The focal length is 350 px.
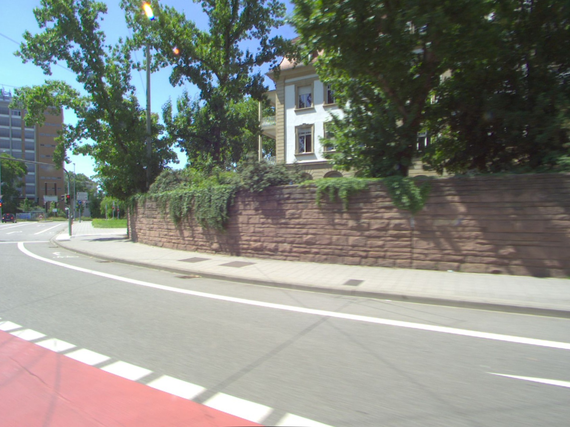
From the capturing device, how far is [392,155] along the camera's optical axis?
482 inches

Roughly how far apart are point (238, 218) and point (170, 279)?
396 cm

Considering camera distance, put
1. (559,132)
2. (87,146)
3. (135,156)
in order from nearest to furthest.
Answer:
(559,132) < (135,156) < (87,146)

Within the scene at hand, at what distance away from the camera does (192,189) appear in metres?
14.8

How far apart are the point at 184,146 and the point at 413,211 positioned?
18612 millimetres

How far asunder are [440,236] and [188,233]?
9.60 meters

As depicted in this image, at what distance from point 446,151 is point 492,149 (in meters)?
4.33

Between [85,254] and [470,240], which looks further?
[85,254]

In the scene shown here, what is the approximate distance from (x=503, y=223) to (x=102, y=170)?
2439 centimetres

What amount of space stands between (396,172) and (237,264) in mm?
5922

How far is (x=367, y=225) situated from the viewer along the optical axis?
1023cm

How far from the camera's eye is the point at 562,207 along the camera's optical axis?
8.42 m

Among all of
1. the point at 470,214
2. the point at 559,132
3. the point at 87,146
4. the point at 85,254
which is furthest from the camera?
the point at 87,146

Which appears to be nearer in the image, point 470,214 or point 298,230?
point 470,214

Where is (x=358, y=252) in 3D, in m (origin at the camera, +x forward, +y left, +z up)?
(10.38, -2.13, -1.09)

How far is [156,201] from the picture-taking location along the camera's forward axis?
16.6m

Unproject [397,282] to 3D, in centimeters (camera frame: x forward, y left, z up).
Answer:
(817, -258, -153)

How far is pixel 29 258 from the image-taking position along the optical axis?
1264cm

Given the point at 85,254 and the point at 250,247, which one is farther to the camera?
the point at 85,254

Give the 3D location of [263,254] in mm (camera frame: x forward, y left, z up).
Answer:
(12024, 742, -1382)

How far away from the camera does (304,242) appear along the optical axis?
36.7ft

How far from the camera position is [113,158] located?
21.0 m

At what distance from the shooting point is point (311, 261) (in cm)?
1106
